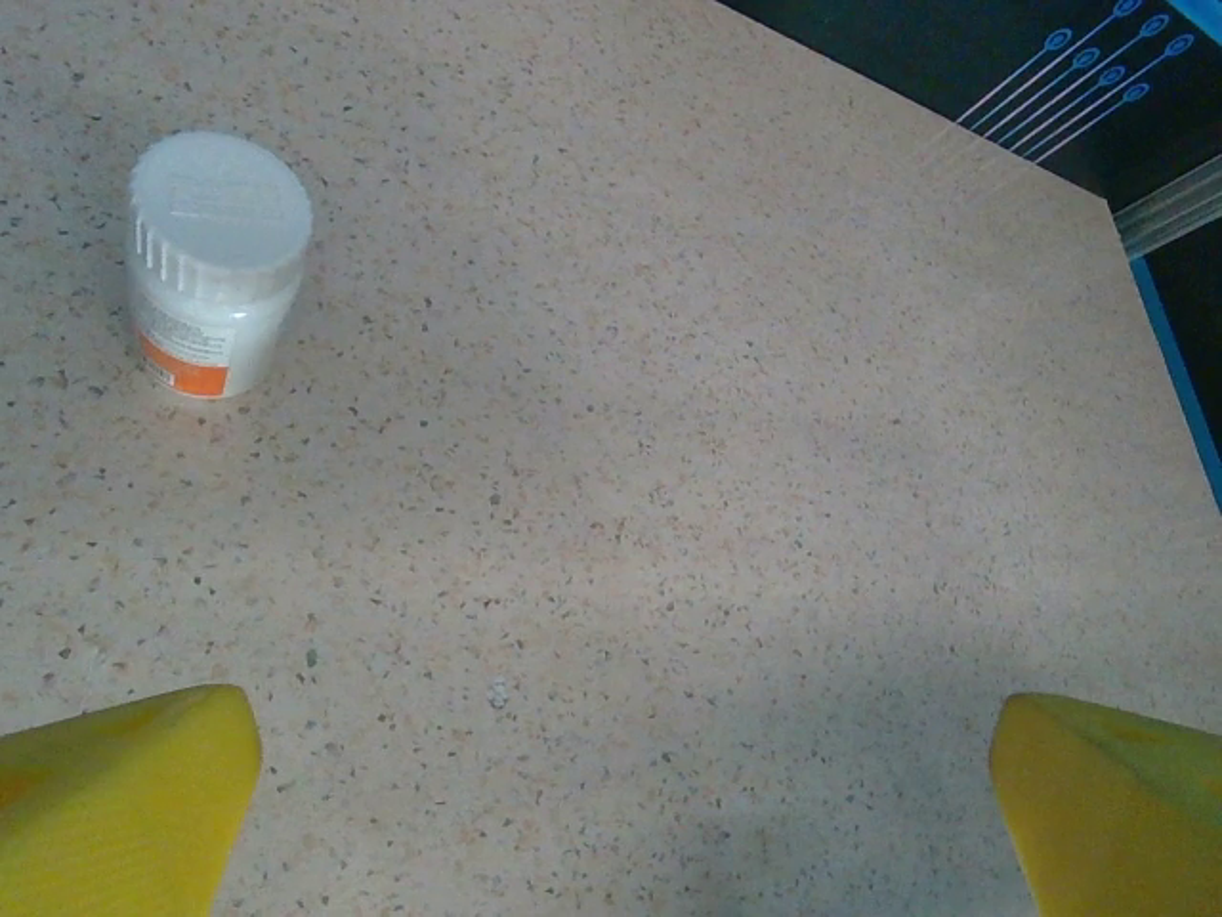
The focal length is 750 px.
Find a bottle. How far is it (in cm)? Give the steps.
Position in the image: (216, 258)
Edge pixels: (126, 263), (303, 269)
Size in pixels = √((303 - 126)² + (269 - 263)²) = 177 px
Actual size ≈ 4.3 cm
Depth = focal length × actual size / size in pixels = 750 × 4.3 / 177 = 18.2 cm
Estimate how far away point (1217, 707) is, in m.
0.506
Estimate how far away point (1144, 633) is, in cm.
49.1
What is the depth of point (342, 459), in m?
0.260
